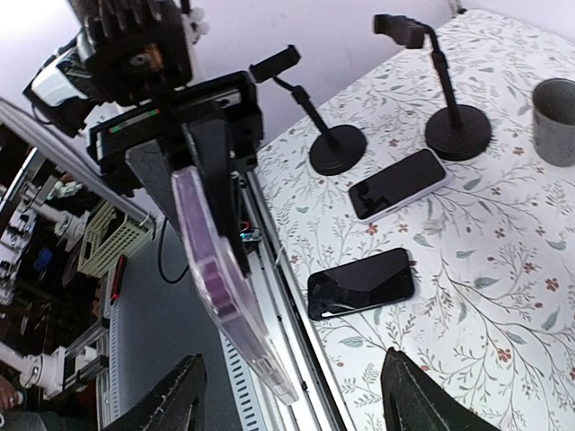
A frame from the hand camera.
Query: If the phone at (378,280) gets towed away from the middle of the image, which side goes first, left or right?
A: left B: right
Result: B
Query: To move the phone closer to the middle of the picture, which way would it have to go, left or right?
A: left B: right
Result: A
